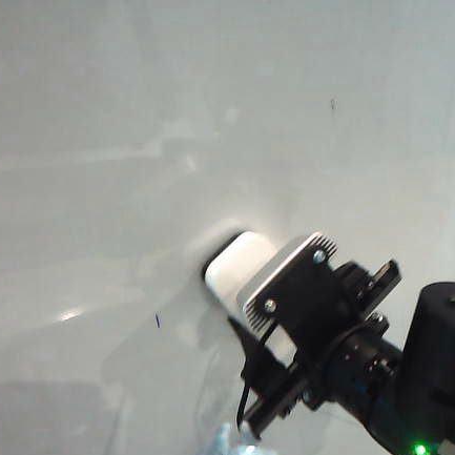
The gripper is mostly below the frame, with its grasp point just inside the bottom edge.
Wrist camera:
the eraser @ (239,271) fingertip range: 29 cm.
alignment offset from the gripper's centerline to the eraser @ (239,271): Left 3 cm, down 12 cm.
